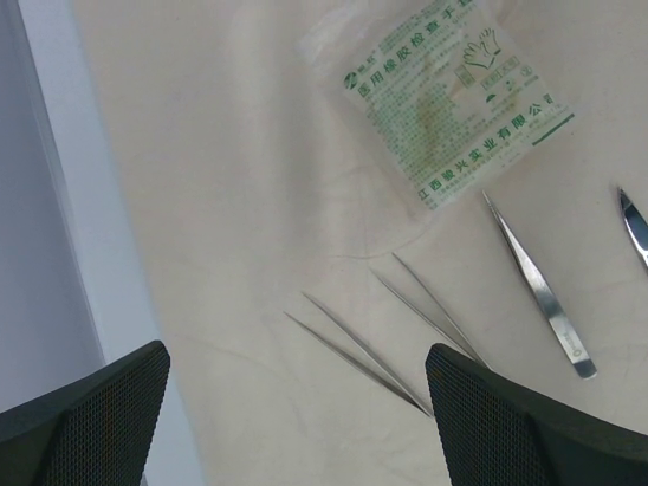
If the arm picks up the thin metal instrument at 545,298 and sets it down on the white printed packet at 432,85, is its sideways motion in the image leftward?
A) yes
B) no
Answer:
A
Looking from the camera, where would a wedge on the thin metal instrument stop it from drifting sideways into the white printed packet at 432,85, right or left?
A) right
B) left
Answer:
B
If you spun the picture half a turn, which of the white printed packet at 432,85 or the thin metal instrument would sit lower in the frame?
A) the thin metal instrument
B) the white printed packet
Answer:
B
Sweeping your gaze down the frame from its upper edge, which would you notice first, the white printed packet at 432,85 or the thin metal instrument?
A) the white printed packet
B) the thin metal instrument
Answer:
A
